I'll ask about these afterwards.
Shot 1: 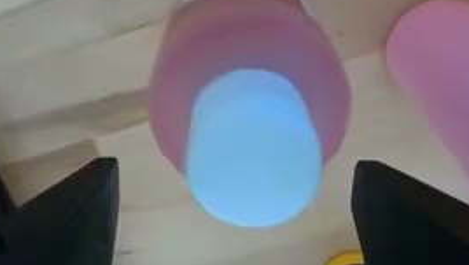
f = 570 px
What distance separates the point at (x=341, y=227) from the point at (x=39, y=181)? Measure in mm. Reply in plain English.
About 167 mm apart.
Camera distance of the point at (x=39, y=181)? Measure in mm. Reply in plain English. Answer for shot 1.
304 mm or so.
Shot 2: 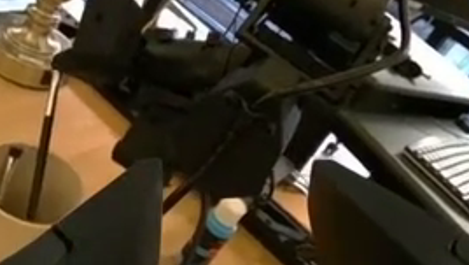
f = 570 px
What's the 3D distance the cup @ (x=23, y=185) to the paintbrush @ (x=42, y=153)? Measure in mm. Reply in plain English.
31 mm
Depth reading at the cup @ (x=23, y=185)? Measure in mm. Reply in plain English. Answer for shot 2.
Close to 451 mm.
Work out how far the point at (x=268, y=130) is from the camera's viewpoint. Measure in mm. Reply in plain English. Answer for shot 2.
About 327 mm.
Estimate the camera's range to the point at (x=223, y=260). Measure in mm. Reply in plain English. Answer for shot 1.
Roughly 329 mm.
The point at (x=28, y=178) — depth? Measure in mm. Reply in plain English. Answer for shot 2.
About 450 mm.
